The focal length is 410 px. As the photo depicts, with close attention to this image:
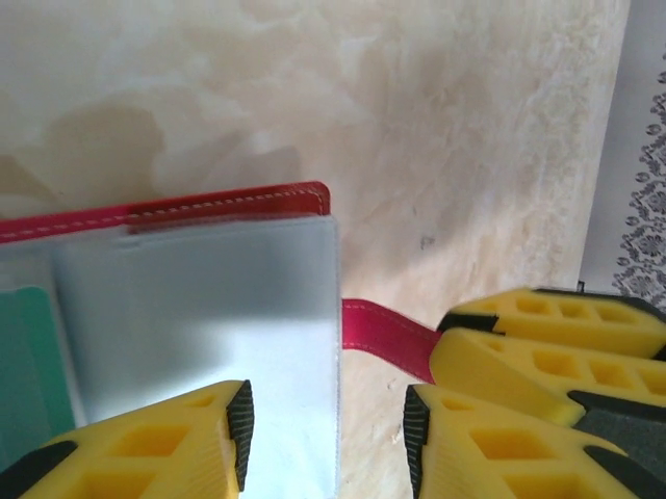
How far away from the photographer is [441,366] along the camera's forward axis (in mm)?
116

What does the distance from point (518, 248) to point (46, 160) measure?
0.329 metres

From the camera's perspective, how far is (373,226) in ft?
0.572

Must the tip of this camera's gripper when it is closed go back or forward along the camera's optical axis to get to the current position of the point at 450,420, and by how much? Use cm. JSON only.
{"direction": "back", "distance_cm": 2.2}

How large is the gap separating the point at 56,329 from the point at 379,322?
9.0cm

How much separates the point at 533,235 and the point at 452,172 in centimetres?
18.2

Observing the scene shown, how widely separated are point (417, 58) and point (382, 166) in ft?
0.162

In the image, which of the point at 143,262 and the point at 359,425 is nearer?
the point at 143,262

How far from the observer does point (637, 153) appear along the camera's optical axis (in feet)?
1.657

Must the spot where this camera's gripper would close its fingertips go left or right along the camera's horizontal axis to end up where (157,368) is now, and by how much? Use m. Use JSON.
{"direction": "left", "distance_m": 0.042}

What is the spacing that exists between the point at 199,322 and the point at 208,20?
0.251 feet

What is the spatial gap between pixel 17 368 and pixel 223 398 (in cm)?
4.2

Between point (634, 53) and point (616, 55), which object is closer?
point (616, 55)

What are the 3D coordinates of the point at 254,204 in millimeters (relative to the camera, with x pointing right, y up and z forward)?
(-21, 14, 122)

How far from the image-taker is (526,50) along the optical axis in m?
0.257

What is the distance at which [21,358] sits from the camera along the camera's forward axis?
8.1 cm

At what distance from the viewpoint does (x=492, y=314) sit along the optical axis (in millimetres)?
126

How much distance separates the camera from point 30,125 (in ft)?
0.263

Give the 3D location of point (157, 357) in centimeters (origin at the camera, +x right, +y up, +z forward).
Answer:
(-4.1, -2.5, 10.0)

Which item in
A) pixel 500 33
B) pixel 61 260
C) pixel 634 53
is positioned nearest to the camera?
pixel 61 260

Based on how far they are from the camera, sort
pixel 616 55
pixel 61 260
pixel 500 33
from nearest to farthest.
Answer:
pixel 61 260
pixel 500 33
pixel 616 55

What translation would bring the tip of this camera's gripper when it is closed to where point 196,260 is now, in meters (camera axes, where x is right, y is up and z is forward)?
(-0.033, 0.032, 0.007)

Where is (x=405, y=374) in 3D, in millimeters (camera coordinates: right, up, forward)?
(44, -67, 226)

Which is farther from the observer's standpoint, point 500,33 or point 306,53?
point 500,33

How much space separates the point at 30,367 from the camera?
0.083 meters

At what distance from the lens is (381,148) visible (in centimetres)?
16.7

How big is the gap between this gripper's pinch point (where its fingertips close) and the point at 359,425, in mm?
120
